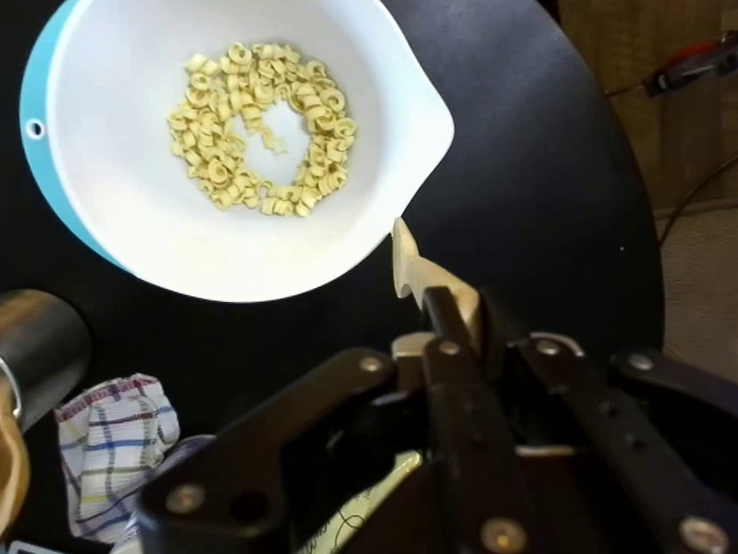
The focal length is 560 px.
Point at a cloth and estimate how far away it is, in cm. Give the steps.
Pixel: (116, 422)
Edges: (63, 466), (164, 453)
Size in pixels = √((164 − 63)² + (466 − 453)²) = 102 px
Real size ≈ 12.1 cm
Depth = focal length × real size ÷ size in pixels = 560 × 12.1 ÷ 102 = 66.4 cm
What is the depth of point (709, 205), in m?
1.420
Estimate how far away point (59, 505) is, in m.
0.681
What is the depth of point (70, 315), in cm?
61.5
